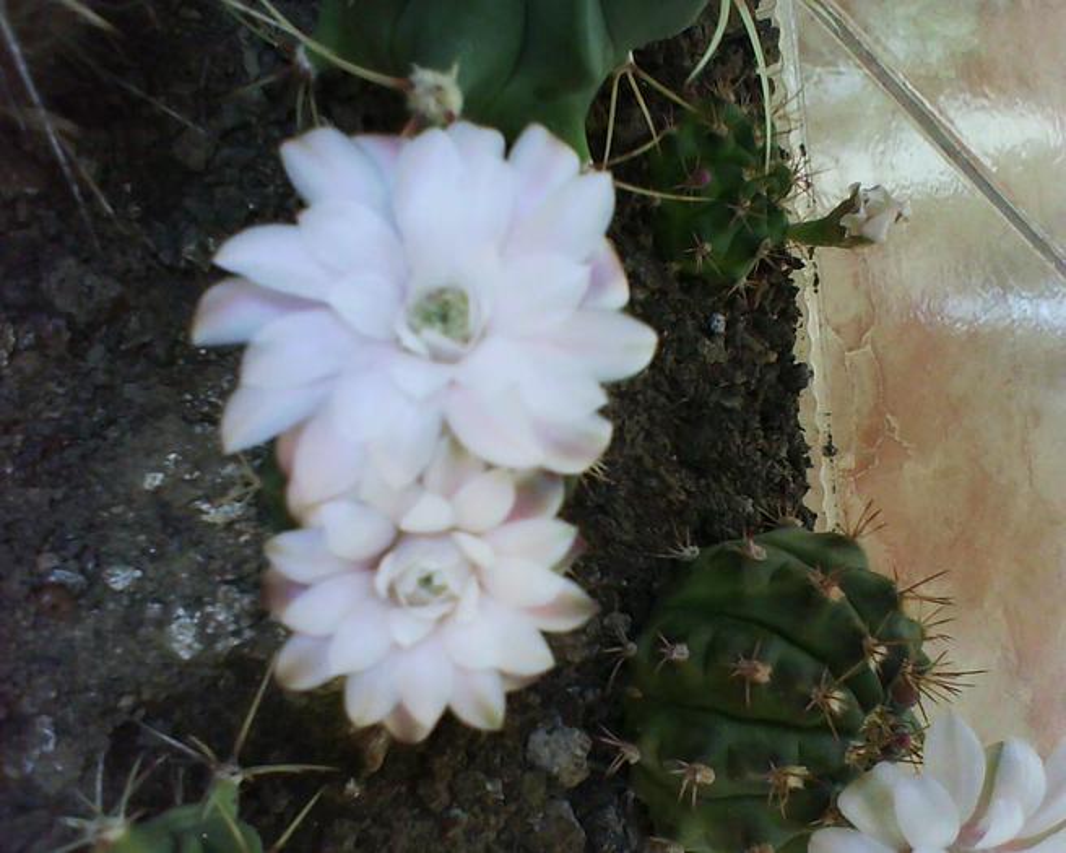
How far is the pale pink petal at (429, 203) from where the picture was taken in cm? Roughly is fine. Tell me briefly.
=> Maybe 24cm.
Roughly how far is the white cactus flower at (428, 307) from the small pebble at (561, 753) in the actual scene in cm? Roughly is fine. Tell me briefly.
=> About 14cm, straight-line.
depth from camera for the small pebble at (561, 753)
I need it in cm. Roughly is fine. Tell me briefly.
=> Close to 35cm.
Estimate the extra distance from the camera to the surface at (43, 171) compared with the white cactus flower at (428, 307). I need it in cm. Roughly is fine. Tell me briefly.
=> by 7cm
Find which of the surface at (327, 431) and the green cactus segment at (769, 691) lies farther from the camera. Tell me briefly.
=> Farther: the green cactus segment at (769, 691)
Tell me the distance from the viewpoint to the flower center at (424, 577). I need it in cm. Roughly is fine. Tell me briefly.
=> It's 25cm away.
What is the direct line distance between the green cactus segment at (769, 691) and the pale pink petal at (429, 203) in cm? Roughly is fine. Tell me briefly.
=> I get 13cm.
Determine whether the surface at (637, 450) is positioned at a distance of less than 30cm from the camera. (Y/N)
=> N
